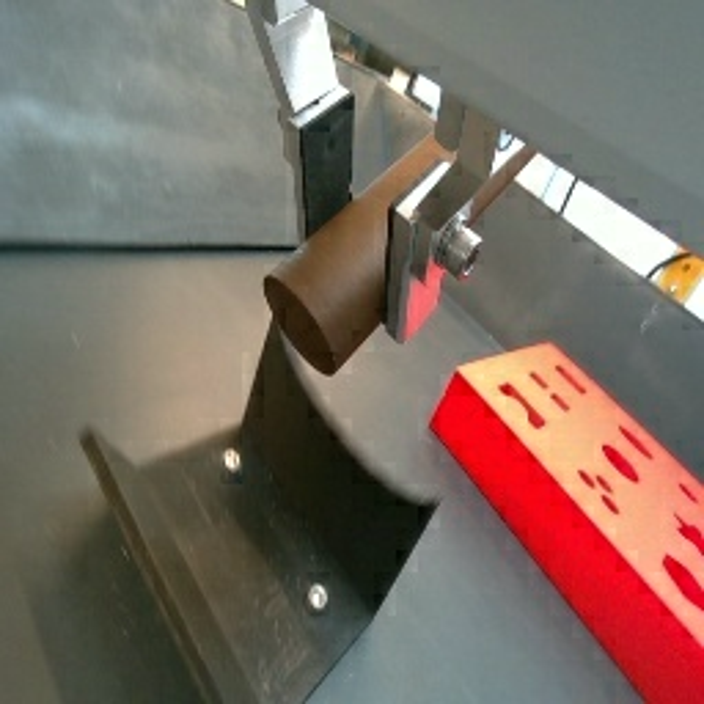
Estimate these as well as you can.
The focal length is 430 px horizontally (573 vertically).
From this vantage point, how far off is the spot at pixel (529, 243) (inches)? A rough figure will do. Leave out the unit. 22
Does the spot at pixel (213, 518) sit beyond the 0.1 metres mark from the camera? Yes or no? yes
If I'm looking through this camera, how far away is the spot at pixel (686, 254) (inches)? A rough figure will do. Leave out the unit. 20
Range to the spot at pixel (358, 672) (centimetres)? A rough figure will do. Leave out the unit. 21
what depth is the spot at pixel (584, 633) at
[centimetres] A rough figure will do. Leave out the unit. 30
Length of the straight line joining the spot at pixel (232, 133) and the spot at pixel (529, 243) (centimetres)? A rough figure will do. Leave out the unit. 39
